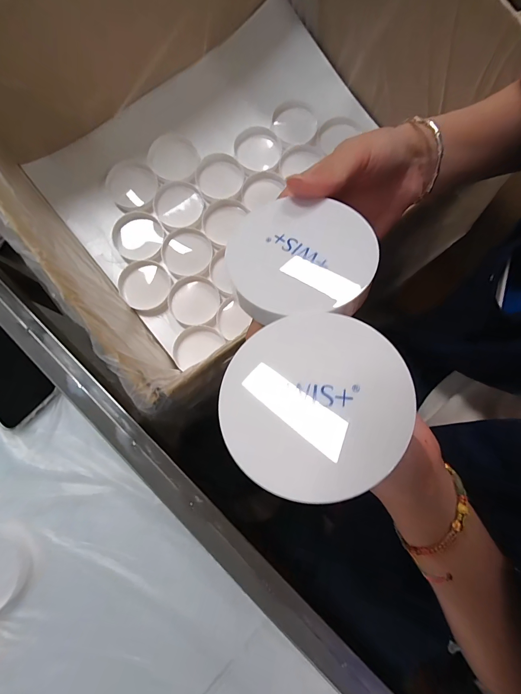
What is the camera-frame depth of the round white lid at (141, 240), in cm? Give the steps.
Edge pixels: (111, 237), (164, 237)
Actual span across the line of sight ~ 8.2 cm
Span in the image = 164 - 111 = 53 px
Focal length ~ 330 px
Distance from the camera = focal length * actual span / span in the image = 330 * 8.2 / 53 = 51.1 cm
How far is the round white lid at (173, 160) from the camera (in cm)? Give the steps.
Edge pixels: (146, 158), (200, 158)
Actual span across the line of sight ~ 8.6 cm
Span in the image = 200 - 146 = 54 px
Distance from the camera = focal length * actual span / span in the image = 330 * 8.6 / 54 = 52.6 cm
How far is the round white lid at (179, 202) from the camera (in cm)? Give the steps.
Edge pixels: (153, 205), (204, 205)
Actual span across the line of sight ~ 8.1 cm
Span in the image = 204 - 153 = 51 px
Distance from the camera = focal length * actual span / span in the image = 330 * 8.1 / 51 = 52.4 cm
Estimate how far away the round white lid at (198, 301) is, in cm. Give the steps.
Edge pixels: (168, 301), (221, 301)
Actual span across the line of sight ~ 8.1 cm
Span in the image = 221 - 168 = 53 px
Distance from the camera = focal length * actual span / span in the image = 330 * 8.1 / 53 = 50.4 cm
